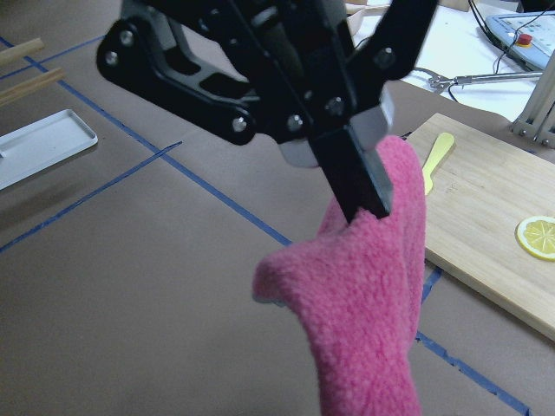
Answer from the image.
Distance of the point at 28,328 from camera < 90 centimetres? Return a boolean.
True
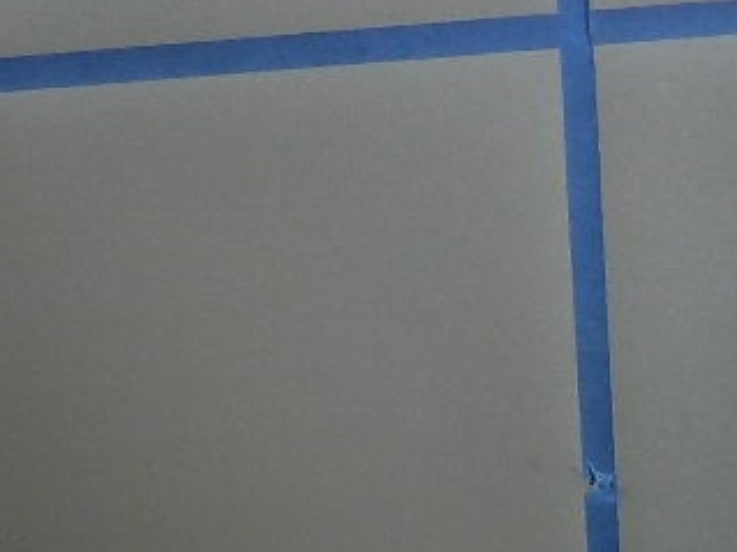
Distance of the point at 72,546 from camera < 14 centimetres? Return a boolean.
False
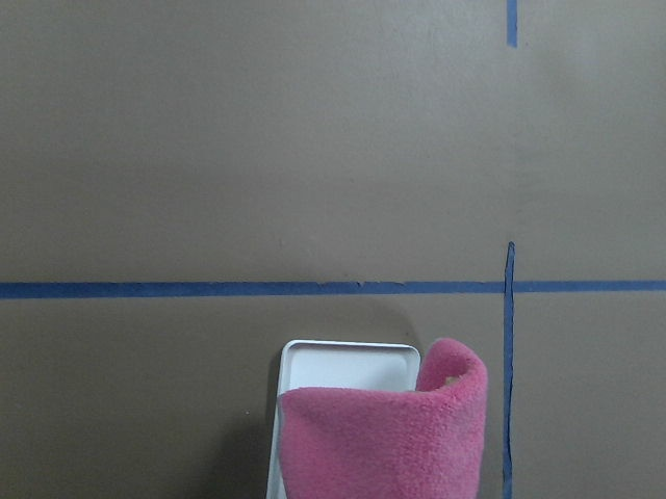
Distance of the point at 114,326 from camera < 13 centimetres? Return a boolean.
False
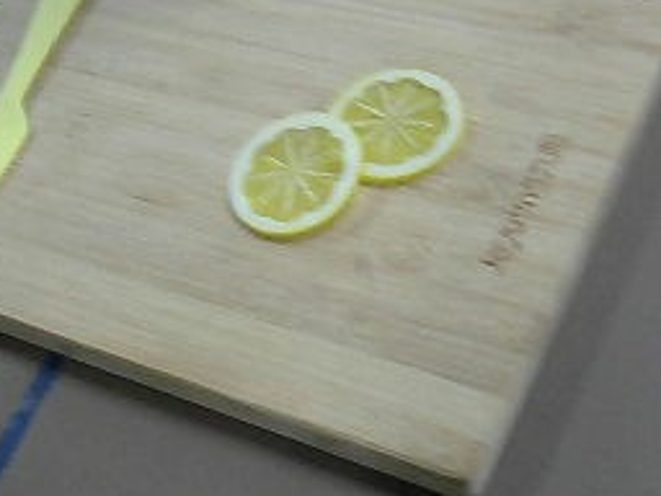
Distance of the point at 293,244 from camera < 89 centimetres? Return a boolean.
True
